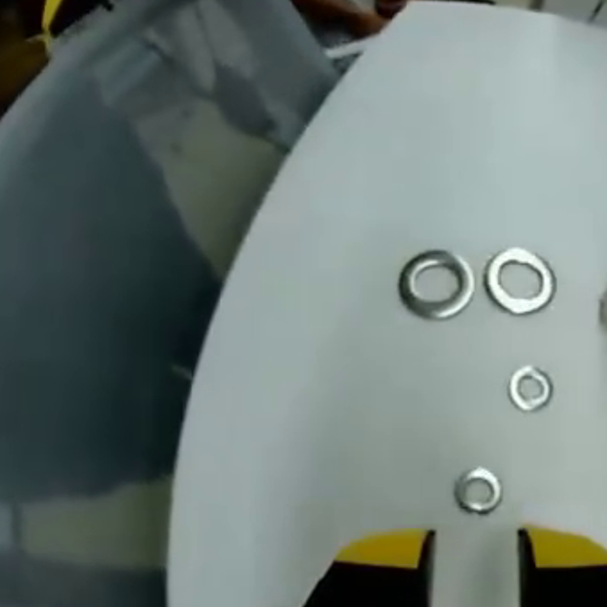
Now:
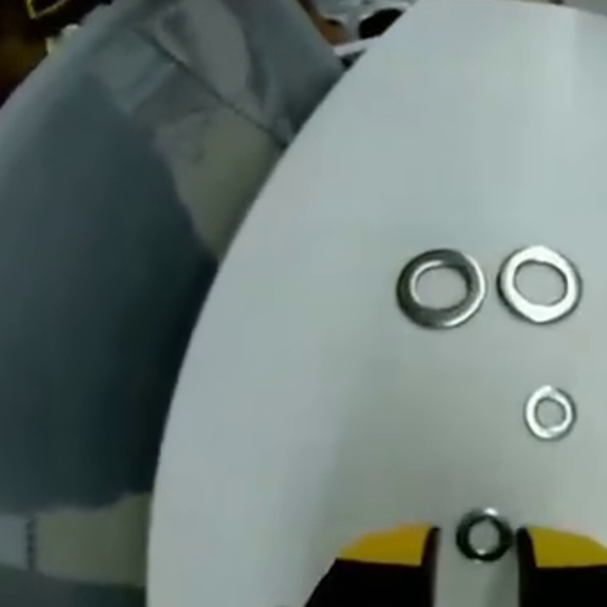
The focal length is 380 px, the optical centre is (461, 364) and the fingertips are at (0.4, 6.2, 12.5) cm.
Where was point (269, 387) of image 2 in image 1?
[283, 376]
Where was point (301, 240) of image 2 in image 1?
[307, 242]
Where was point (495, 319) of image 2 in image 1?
[482, 311]
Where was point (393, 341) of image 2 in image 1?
[393, 331]
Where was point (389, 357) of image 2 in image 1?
[390, 345]
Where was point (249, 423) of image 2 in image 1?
[266, 412]
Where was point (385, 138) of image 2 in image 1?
[381, 146]
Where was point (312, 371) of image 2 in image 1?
[323, 359]
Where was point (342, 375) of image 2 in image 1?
[351, 361]
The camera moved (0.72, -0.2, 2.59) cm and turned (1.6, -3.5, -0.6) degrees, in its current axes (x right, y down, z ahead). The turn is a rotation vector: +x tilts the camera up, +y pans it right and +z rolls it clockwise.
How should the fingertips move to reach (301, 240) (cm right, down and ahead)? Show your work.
Same point in image 1: (307, 242)
Lens distortion: significant, but it mostly cancels in the depth
With the camera's turn undone = (307, 242) rotated by (-1.6, 3.5, 0.6) degrees = (336, 255)
Disparity in x = 336 − 301 = 35 px
Pixels from centre = 336 − 461 = -125 px
Depth = (focal length × move right − pixels from centre × move ahead) / disparity = (380 × 0.72 − (-125) × 2.59) / 35 = (273.6 − (-323.75)) / 35 = 597.35 / 35 = 17.1 cm
Right of the camera ≈ -8.0 cm
Down from the camera ≈ -6.2 cm
Offset = (right, down, depth) − fingertips = (-8.0, -6.2, 17.1) − (0.4, 6.2, 12.5) = (-8.4, -12.4, 4.6) cm
Between the fingers? no
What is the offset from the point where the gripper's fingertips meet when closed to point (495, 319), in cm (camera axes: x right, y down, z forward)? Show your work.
Same point in image 1: (482, 311)
Lens distortion: small
With the camera's turn undone = (482, 311) rotated by (-1.6, 3.5, 0.6) degrees = (506, 322)
Disparity in x = 506 − 495 = 11 px
Pixels from centre = 506 − 461 = 45 px
Depth = (focal length × move right − pixels from centre × move ahead) / disparity = (380 × 0.72 − 45 × 2.59) / 11 = (273.6 − 116.55) / 11 = 157.05 / 11 = 14.3 cm
Right of the camera = (x − centre x) × depth / focal length = (495 − 461) × 14.3 / 380 = 1.3 cm
Down from the camera = (y − centre y) × depth / focal length = (319 − 364) × 14.3 / 380 = -1.7 cm
Offset = (right, down, depth) − fingertips = (1.3, -1.7, 14.3) − (0.4, 6.2, 12.5) = (0.9, -7.9, 1.8) cm
Between the fingers? no
